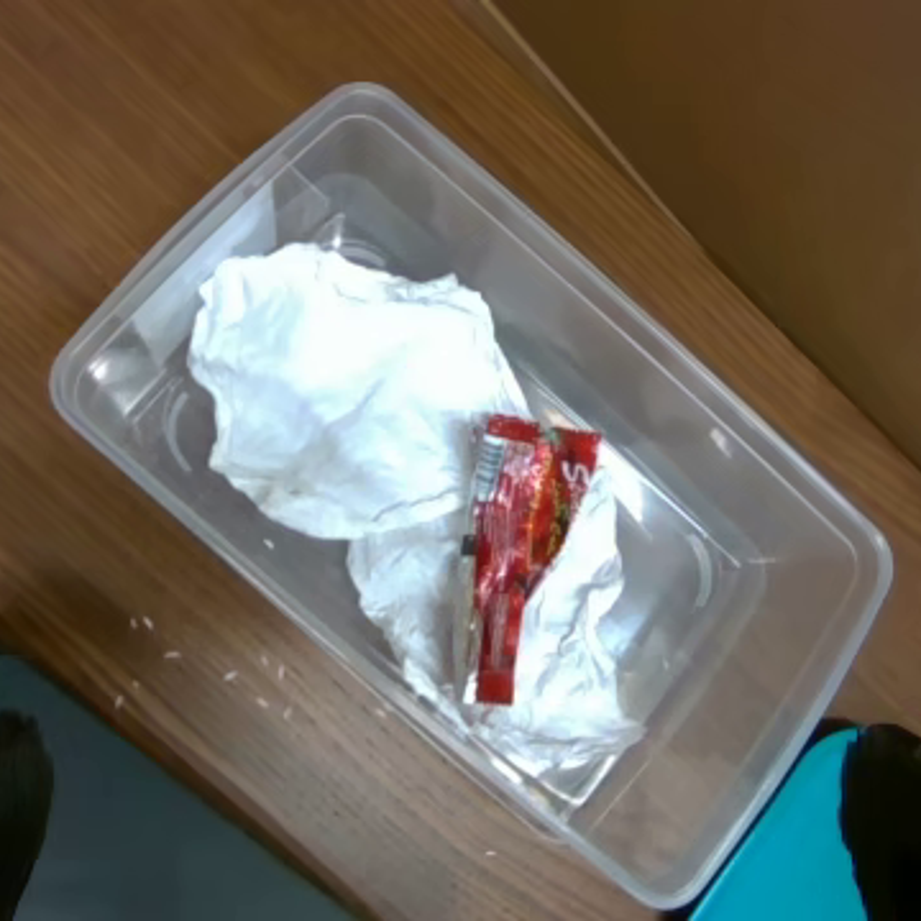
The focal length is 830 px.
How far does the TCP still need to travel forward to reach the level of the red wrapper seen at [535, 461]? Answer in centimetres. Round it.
29
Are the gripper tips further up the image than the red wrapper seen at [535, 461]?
no
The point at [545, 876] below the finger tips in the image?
yes
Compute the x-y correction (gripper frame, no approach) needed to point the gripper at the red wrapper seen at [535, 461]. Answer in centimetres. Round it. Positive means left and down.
-4, 10
